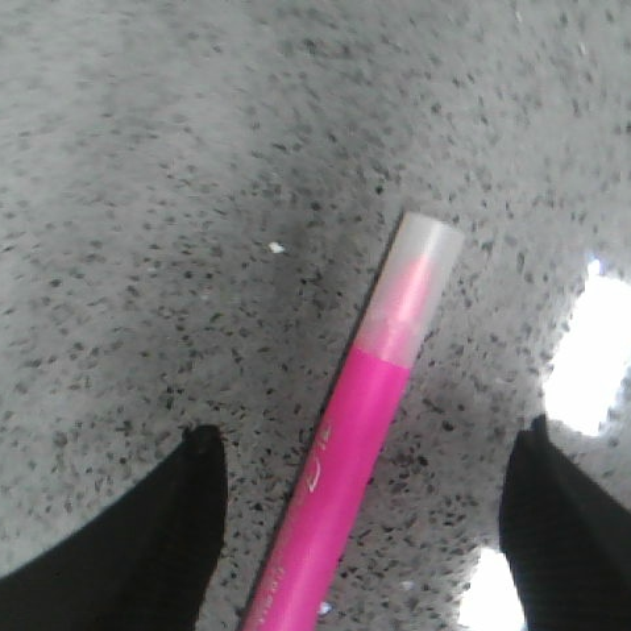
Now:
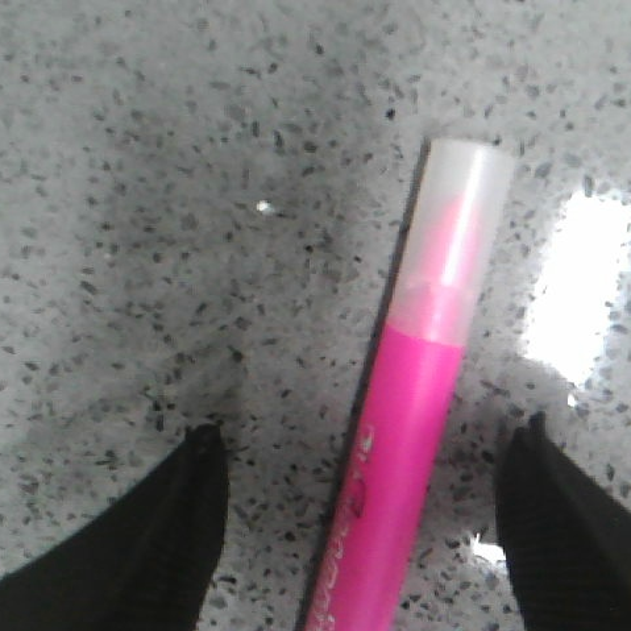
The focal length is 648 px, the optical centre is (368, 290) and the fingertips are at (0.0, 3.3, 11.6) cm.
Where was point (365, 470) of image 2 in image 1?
[322, 459]
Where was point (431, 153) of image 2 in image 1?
[402, 222]
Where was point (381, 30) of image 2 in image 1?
[381, 131]
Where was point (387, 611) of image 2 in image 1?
[327, 574]
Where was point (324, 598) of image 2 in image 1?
[278, 555]
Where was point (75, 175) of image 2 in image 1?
[138, 206]
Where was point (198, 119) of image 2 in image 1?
[237, 176]
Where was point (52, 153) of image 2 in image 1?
[123, 187]
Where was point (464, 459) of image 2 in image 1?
[403, 460]
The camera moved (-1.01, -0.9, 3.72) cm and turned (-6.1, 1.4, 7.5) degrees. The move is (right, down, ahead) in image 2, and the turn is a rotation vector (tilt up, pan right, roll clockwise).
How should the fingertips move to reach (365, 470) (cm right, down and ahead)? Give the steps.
In image 1: (322, 459)
Lens distortion: small
Without the rotation = (322, 459) rotated by (6.1, -1.4, -7.5) degrees = (325, 393)
Shift in y = 393 - 470 = -77 px
Pixels from centre = 393 - 290 = 103 px
Depth = (focal length * move down - pixels from centre * move ahead) / shift = (648 * (-0.9) - 103 * 3.72) / (-77) = (-583.2 - 383.16) / (-77) = -966.36 / (-77) = 12.6 cm
Right of the camera = (x - centre x) * depth / focal length = (365 - 368) * 12.6 / 648 = -0.1 cm
Down from the camera = (y - centre y) * depth / focal length = (470 - 290) * 12.6 / 648 = 3.5 cm
Offset = (right, down, depth) - fingertips = (-0.1, 3.5, 12.6) - (0.0, 3.3, 11.6) = (-0.1, 0.2, 1.0) cm
Is that point where the fingertips would close? maybe
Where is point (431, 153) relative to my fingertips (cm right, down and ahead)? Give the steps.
In image 1: (402, 222)
Lens distortion: small
Without the rotation = (402, 222) rotated by (6.1, -1.4, -7.5) degrees = (373, 149)
Shift in x = 373 - 431 = -58 px
Pixels from centre = 373 - 368 = 5 px
Depth = (focal length * move right - pixels from centre * move ahead) / shift = (648 * (-1.01) - 5 * 3.72) / (-58) = (-654.48 - 18.6) / (-58) = -673.08 / (-58) = 11.6 cm
Right of the camera = (x - centre x) * depth / focal length = (431 - 368) * 11.6 / 648 = 1.1 cm
Down from the camera = (y - centre y) * depth / focal length = (153 - 290) * 11.6 / 648 = -2.5 cm
Offset = (right, down, depth) - fingertips = (1.1, -2.5, 11.6) - (0.0, 3.3, 11.6) = (1.1, -5.8, 0.0) cm
Is that point where the fingertips would close? no
